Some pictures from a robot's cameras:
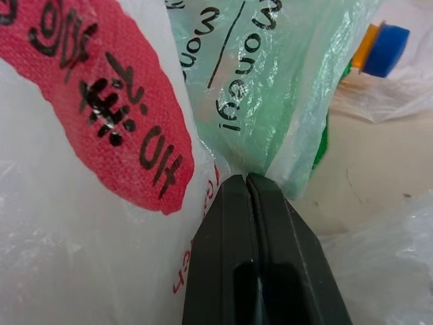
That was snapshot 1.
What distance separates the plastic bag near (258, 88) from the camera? approximately 93 mm
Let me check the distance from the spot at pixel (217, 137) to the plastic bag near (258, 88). approximately 22 mm
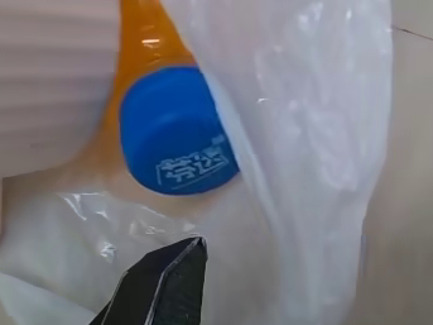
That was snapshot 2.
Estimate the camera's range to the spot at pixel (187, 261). approximately 90 mm
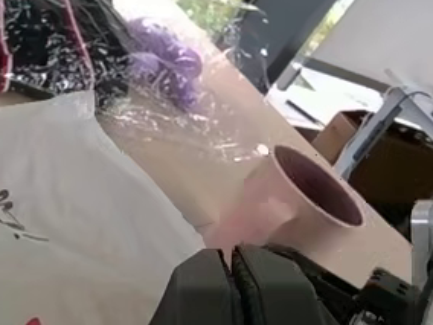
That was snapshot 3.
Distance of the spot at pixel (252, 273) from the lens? approximately 80 mm
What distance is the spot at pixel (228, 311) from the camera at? approximately 74 mm
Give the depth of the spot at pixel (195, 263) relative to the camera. approximately 84 mm
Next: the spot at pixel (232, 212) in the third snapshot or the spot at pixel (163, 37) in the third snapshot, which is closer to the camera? the spot at pixel (232, 212) in the third snapshot
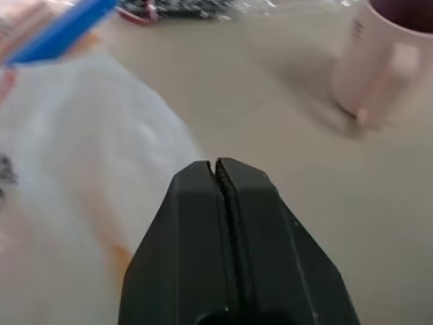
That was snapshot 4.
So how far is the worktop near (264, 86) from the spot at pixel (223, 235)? approximately 338 mm
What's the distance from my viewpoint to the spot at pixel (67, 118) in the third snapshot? approximately 176 mm
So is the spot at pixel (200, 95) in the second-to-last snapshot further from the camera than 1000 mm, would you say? nope
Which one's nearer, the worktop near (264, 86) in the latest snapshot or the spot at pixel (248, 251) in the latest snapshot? the spot at pixel (248, 251) in the latest snapshot
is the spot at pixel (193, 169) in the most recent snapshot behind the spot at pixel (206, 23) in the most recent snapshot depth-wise nope
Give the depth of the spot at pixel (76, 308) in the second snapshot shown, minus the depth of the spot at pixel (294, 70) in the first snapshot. 52 mm
